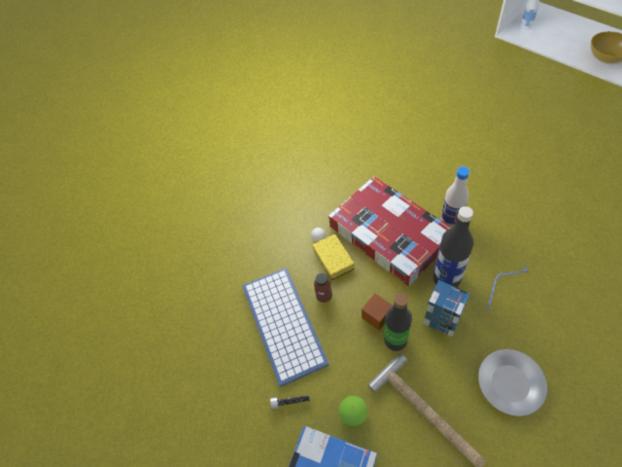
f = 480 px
Find the distance between pixel (271, 318) and the camera.
A. 2.66 m
B. 0.59 m
C. 1.25 m
D. 5.65 m
Answer: C
What's the distance to the box at (445, 307) from the camera position?
A. 0.38 m
B. 1.10 m
C. 0.22 m
D. 0.64 m
Answer: B
Out of the bolt at (288, 401) and pixel (262, 199), which one is the farther away?
A. the bolt at (288, 401)
B. pixel (262, 199)
Answer: B
Between pixel (511, 368) and pixel (304, 152), which is at greater depth?
A. pixel (511, 368)
B. pixel (304, 152)
Answer: B
Quick one: depth of the keyboard at (285, 327)?
A. 1.80 m
B. 2.61 m
C. 1.24 m
D. 0.85 m
Answer: C
How far do you reckon the block at (375, 311) is from the bolt at (288, 401)?
A. 0.60 m
B. 0.30 m
Answer: B
Find the real distance, not the image one, between the box at (445, 307) and the keyboard at (285, 327).
A. 2.18 m
B. 0.41 m
C. 1.25 m
D. 0.71 m
Answer: B
